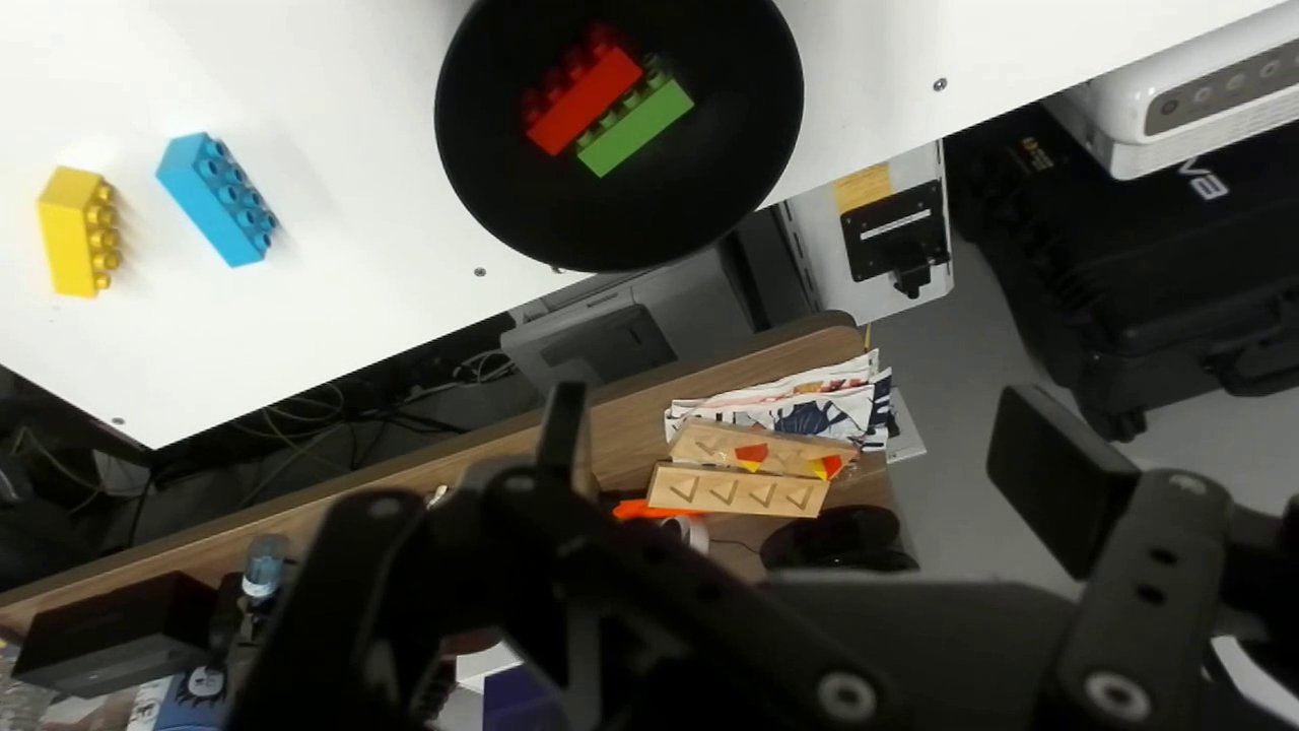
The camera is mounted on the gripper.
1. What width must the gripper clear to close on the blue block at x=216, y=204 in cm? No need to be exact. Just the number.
4
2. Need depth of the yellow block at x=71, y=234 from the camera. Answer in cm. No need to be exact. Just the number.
38
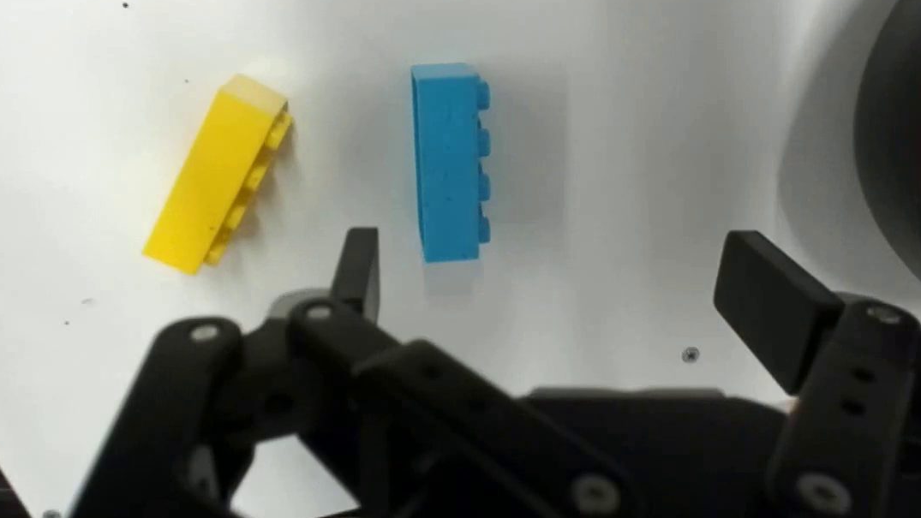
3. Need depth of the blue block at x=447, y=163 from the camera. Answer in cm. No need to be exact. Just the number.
21
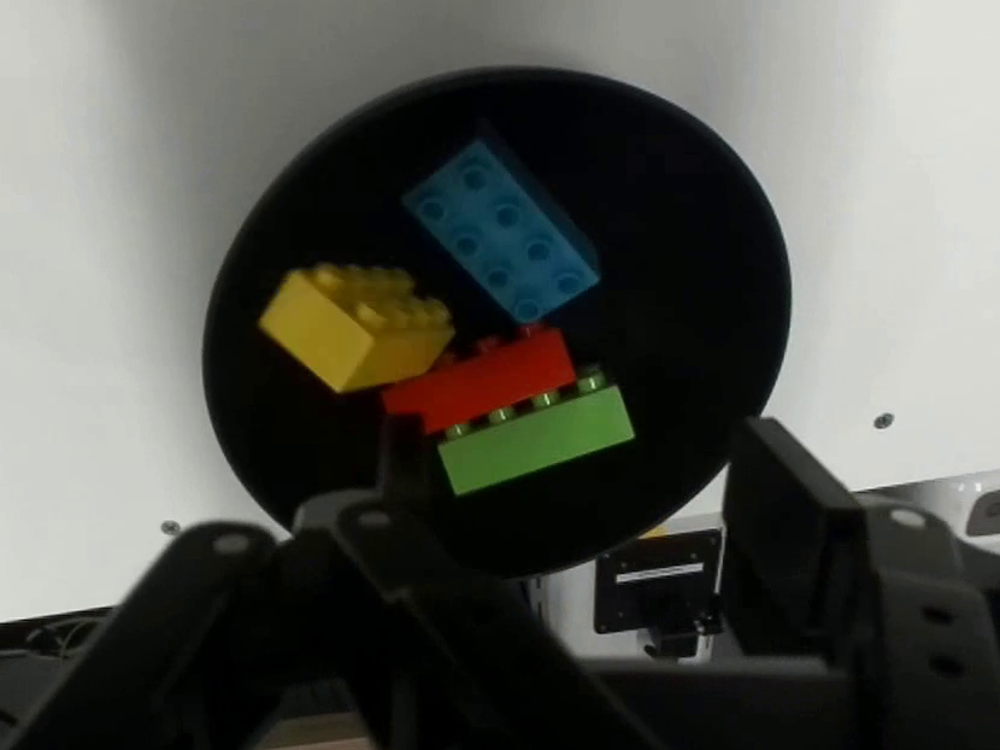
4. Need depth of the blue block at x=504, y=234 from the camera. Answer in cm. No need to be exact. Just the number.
26
